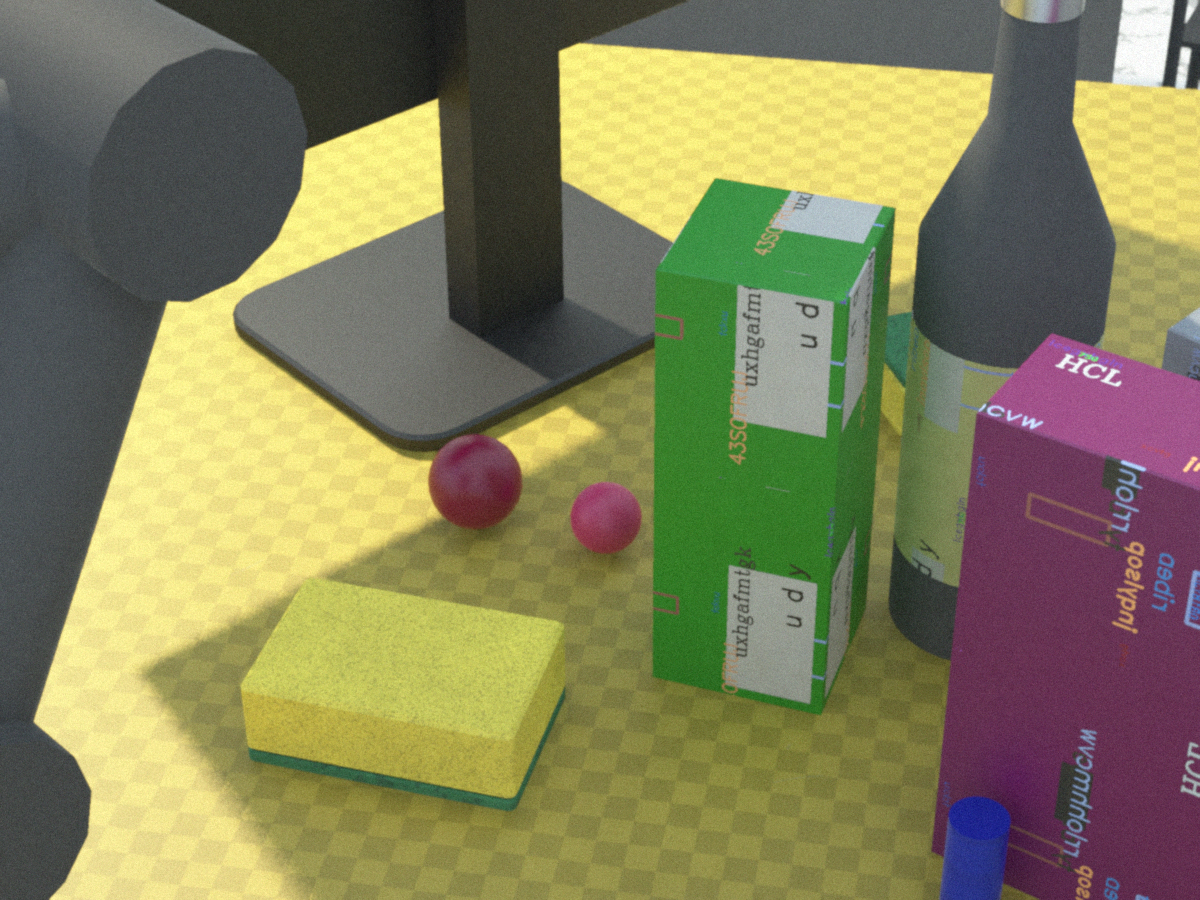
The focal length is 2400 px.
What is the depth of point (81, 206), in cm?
66.2
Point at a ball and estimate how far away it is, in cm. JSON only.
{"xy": [605, 517], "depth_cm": 105.0}
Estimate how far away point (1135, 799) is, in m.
0.84
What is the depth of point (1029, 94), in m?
0.88
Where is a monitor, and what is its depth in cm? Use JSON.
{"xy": [501, 206], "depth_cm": 116.5}
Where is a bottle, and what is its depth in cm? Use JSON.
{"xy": [993, 295], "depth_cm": 90.3}
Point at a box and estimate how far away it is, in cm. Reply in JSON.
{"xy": [767, 439], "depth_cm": 91.2}
